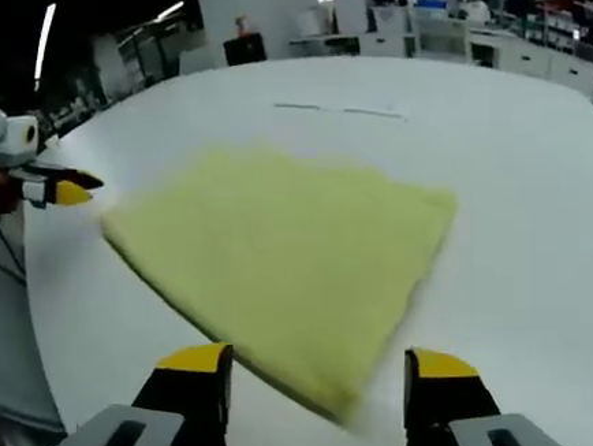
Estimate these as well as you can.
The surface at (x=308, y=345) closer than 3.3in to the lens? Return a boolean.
False
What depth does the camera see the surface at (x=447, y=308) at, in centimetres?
17.1cm
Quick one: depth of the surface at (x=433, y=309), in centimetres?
17.3cm
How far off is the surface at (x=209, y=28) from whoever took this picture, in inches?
107.9in
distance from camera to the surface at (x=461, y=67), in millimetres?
699mm
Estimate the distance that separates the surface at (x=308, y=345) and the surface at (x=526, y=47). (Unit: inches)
93.5in
